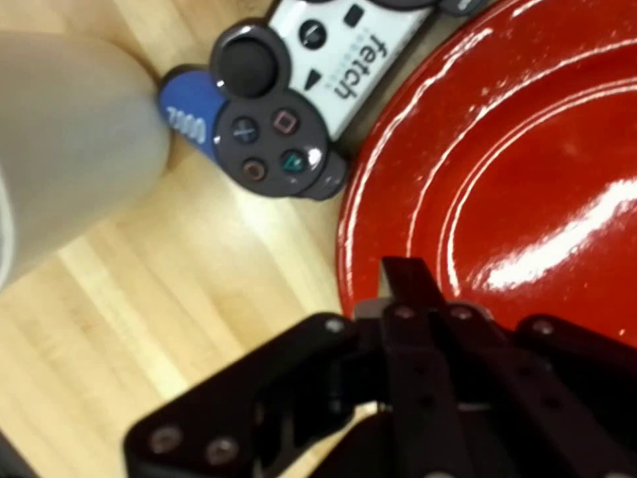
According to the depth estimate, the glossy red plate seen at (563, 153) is 20.9 cm from the camera.
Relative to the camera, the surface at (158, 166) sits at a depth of 24.6 cm.
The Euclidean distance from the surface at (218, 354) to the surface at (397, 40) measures 21.1 cm.
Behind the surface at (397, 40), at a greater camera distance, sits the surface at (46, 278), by 12.7 cm.
